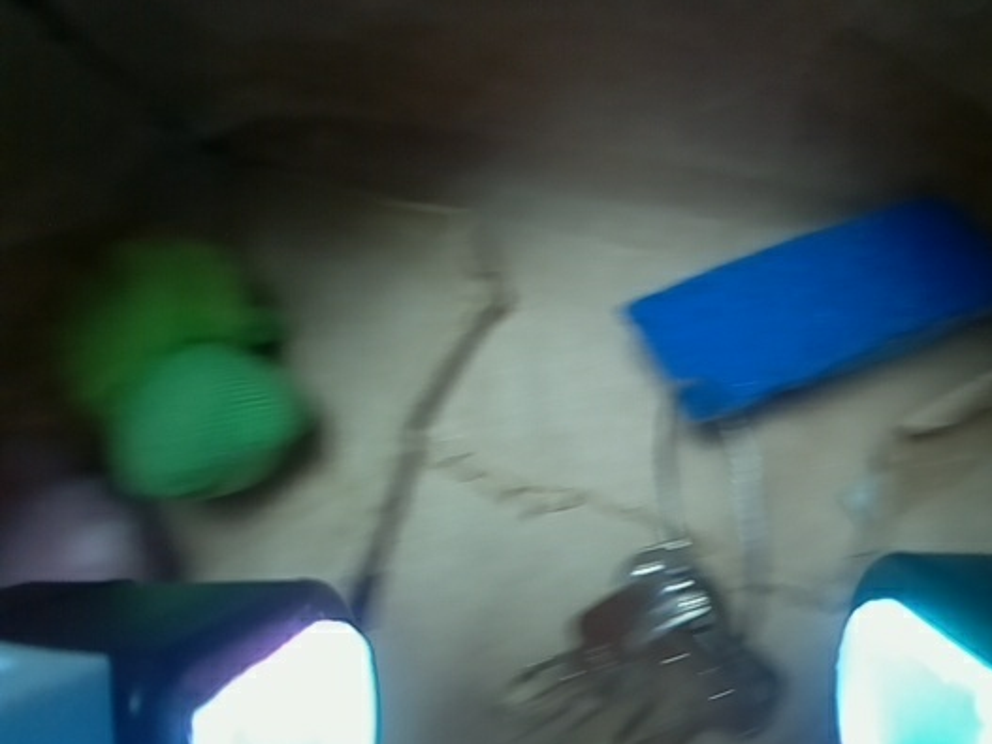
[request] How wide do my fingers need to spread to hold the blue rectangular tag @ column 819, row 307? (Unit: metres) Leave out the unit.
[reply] 0.028
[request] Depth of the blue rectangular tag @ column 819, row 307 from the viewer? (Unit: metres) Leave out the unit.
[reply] 0.120
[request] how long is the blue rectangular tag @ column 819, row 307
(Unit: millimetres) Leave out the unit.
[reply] 70
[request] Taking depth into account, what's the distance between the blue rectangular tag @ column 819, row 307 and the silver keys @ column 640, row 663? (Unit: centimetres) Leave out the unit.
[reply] 8.1
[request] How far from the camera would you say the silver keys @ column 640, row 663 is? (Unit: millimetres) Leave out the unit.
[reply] 128
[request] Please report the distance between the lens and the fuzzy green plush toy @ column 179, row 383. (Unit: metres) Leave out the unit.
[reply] 0.124
